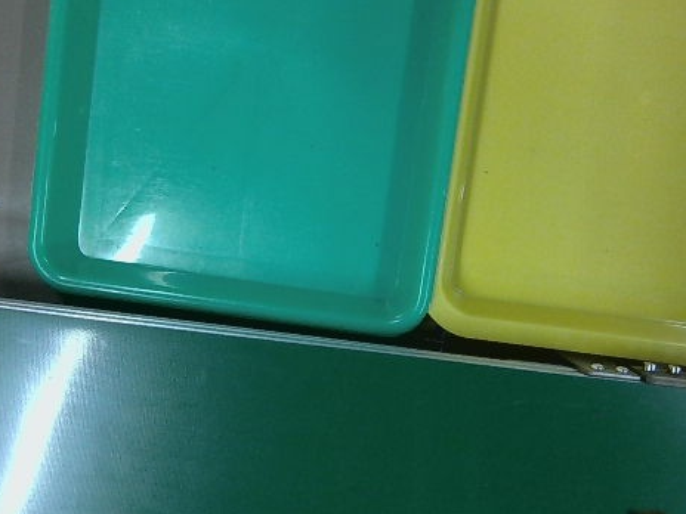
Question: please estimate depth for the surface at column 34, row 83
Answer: Roughly 18 inches.

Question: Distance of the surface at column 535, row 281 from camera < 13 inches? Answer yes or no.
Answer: No.

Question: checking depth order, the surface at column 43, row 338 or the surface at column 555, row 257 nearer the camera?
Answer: The surface at column 43, row 338.

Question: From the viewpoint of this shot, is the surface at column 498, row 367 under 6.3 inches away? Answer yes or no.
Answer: No.

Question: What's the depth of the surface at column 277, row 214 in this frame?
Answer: Roughly 18 inches.

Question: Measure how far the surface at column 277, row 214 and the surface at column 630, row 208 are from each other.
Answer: Roughly 9 inches.

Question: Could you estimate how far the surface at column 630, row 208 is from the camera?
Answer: Roughly 18 inches.

